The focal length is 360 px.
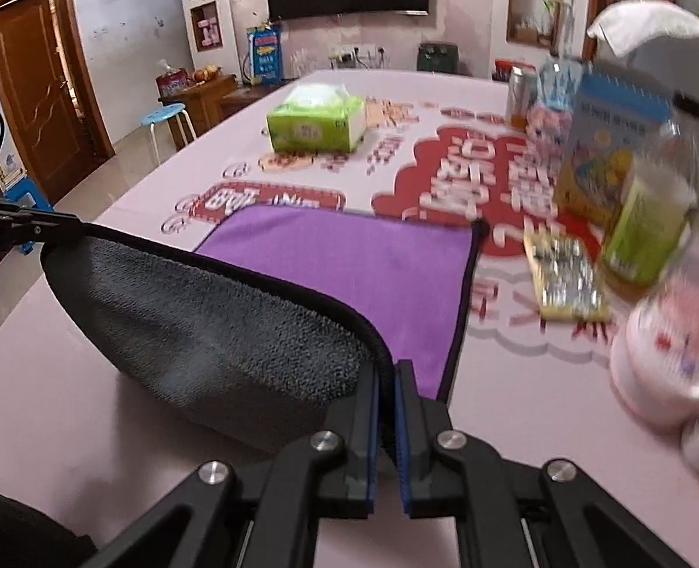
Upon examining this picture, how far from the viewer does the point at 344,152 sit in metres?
0.51

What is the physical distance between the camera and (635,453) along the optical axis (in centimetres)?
17.9

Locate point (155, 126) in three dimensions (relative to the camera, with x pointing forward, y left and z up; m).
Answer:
(2.857, 1.923, 1.492)

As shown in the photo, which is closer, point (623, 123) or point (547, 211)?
point (623, 123)

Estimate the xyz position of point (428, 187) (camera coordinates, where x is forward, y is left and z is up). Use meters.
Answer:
(0.427, -0.097, 0.120)

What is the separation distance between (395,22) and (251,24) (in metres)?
1.10

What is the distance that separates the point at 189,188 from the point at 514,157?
1.626 feet

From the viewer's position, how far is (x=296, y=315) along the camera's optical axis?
0.485 ft

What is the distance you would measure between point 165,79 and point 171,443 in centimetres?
271.0

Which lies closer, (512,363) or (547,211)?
(512,363)

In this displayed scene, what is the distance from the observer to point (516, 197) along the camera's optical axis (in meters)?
0.40

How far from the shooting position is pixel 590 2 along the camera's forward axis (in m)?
0.86

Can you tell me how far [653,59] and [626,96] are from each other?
6.83 inches

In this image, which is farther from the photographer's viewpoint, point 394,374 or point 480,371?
point 480,371

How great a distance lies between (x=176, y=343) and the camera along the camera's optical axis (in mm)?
171

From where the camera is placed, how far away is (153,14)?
8.339 feet

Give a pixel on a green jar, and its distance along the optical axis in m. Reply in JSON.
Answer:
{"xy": [646, 225], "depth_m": 0.221}

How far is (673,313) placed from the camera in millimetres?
179

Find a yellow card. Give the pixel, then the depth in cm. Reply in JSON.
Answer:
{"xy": [564, 278], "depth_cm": 29.4}
